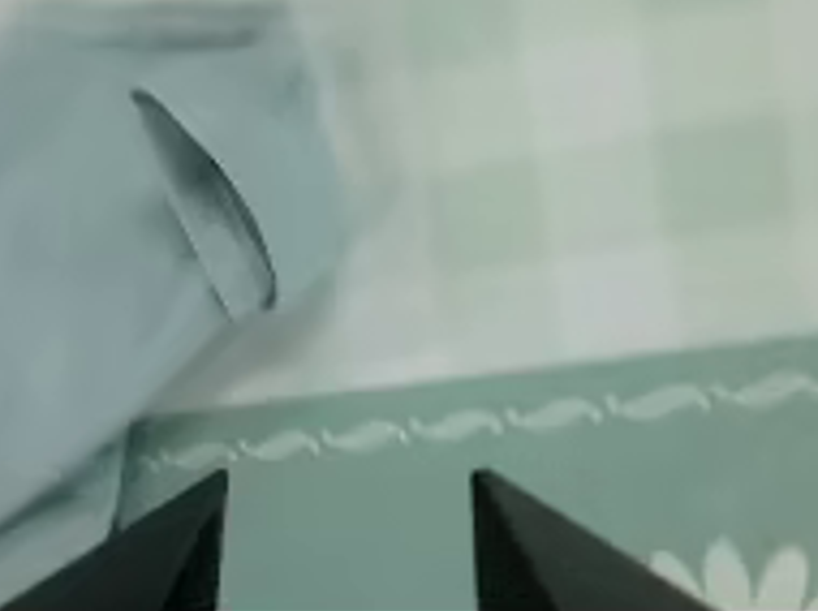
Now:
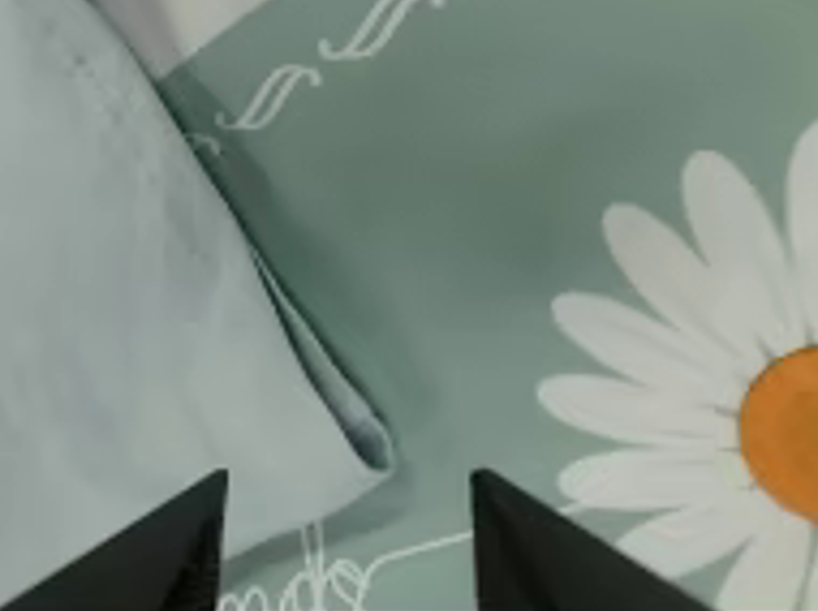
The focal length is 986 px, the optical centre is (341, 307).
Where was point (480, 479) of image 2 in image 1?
on the gripper
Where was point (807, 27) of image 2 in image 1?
[814, 507]
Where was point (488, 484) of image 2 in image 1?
on the gripper
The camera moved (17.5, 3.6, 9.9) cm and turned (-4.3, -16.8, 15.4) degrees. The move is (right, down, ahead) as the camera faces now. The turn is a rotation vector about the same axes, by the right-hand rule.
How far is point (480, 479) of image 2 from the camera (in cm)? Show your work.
Match in image 1: it moves with the camera, so can't triangulate
Depth by eye ≈ 19.2 cm
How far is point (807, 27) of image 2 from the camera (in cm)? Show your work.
Match in image 1: (814, 507)
Lens distortion: small
With the camera's turn undone = (814, 507) rotated by (4.3, 16.8, -15.4) degrees = (1270, 262)
Parallax in x = 1270 − 807 = 463 px
Pixels from centre = 1270 − 341 = 929 px
Depth = (focal length × move right − pixels from centre × move ahead) ÷ parallax = (986 × 17.5 − 929 × 9.9) ÷ 463 = (17255 − 9197.1) ÷ 463 = 8057.9 ÷ 463 = 17.4 cm
